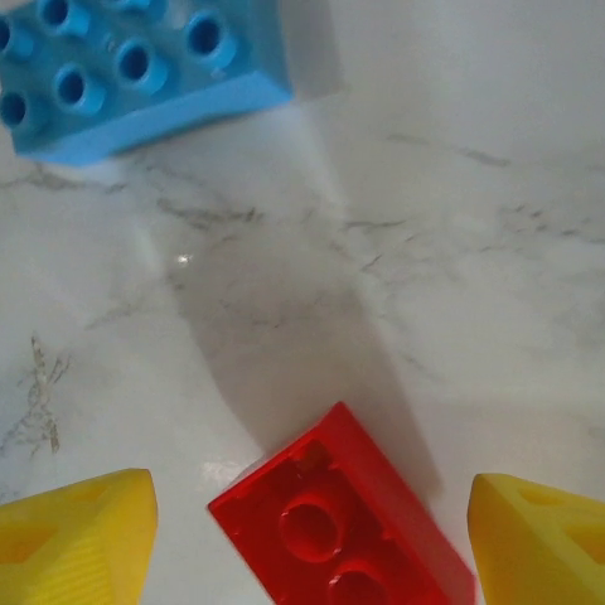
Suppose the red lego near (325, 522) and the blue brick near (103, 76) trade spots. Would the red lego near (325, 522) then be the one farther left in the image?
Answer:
yes
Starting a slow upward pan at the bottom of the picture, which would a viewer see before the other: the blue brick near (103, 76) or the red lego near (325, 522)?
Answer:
the red lego
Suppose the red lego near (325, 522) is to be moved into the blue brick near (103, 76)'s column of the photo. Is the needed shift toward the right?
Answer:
no
